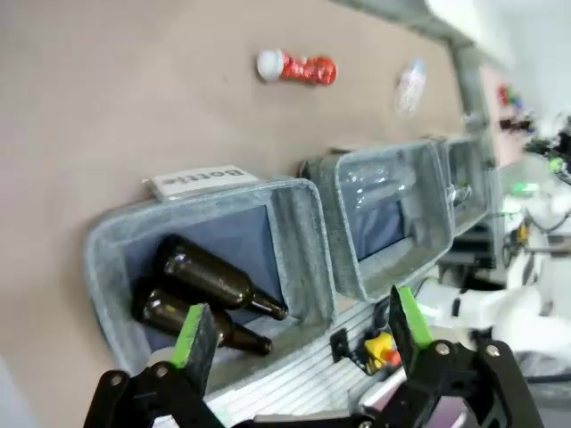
- How wide must the gripper open to fit around the brown bottle located at (x=211, y=278)?
- 5.1 cm.
- I'd like the distance from the camera to the brown bottle located at (x=211, y=278).
- 35.7 cm.
